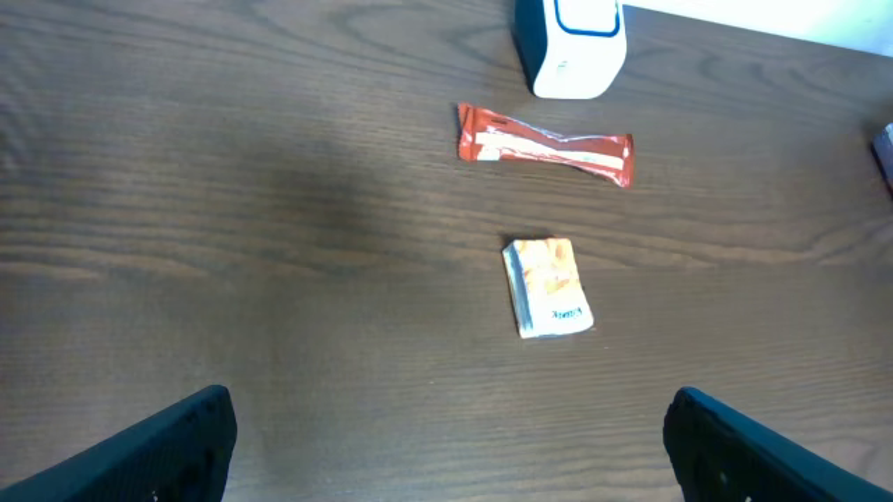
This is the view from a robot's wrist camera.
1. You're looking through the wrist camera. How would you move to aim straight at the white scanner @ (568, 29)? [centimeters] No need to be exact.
11 right; 7 up
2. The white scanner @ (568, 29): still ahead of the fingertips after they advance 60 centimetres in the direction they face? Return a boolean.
False
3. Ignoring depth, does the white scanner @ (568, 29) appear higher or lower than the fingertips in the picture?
Higher
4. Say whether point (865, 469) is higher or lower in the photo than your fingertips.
Lower
